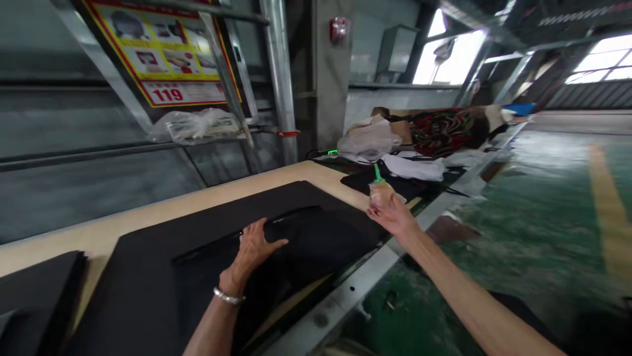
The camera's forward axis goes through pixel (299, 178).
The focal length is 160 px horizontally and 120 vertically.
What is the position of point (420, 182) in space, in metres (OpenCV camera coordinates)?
(0.468, 0.022, 0.613)

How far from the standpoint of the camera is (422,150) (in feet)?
2.60

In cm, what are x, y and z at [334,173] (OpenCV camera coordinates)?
(16.6, -3.2, 74.0)

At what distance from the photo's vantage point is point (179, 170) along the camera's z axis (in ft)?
4.15

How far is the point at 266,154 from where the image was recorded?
5.710 ft

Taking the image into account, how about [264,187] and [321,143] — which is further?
[321,143]

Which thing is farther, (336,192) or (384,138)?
(384,138)

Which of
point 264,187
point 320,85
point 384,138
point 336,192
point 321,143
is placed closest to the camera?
point 336,192

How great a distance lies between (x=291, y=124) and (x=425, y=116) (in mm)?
712

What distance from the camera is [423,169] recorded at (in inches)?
24.13

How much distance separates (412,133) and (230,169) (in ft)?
5.20

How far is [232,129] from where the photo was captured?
73.0 centimetres

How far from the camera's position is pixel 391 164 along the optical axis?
28.37 inches

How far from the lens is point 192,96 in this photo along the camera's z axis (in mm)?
926

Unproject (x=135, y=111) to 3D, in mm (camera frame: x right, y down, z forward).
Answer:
(-860, -467, 832)

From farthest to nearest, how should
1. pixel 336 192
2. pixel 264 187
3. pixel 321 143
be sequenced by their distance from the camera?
pixel 321 143
pixel 264 187
pixel 336 192

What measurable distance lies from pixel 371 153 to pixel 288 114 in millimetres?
600

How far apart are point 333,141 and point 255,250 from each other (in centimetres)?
114.8

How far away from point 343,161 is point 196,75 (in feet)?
3.42

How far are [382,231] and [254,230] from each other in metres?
0.32

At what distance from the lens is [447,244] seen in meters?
1.03

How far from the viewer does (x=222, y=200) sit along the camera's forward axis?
58.5cm

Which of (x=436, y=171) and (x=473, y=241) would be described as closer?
(x=436, y=171)
